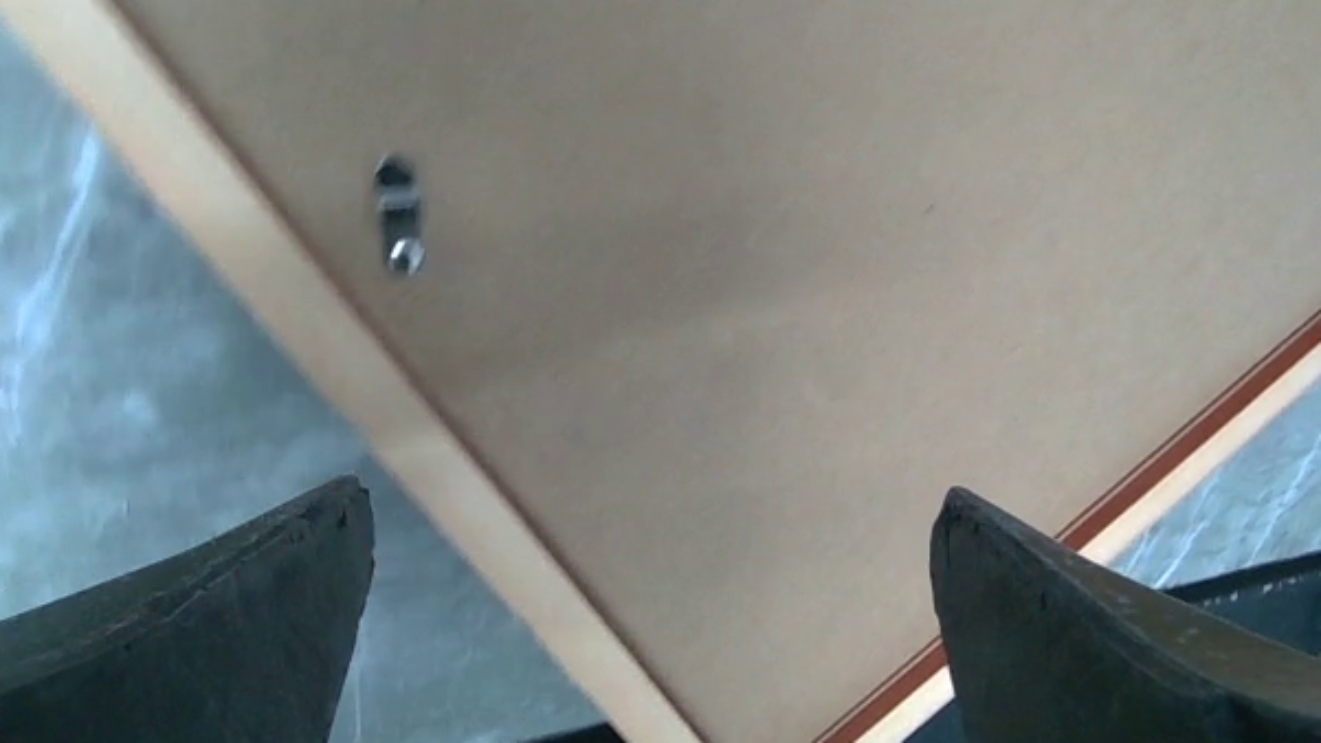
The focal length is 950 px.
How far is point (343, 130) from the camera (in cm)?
18.5
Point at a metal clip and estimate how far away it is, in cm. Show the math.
Pixel: (398, 192)
Edges: (393, 156), (407, 276)
Apparent span = sqrt((407 - 393)^2 + (276 - 156)^2) = 121 px
True span ≈ 2.5 cm
Depth = focal length * true span / apparent span = 950 * 2.5 / 121 = 19.6 cm
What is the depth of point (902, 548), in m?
0.285
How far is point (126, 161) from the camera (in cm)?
16.7
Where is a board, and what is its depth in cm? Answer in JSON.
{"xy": [922, 150], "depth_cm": 24.1}
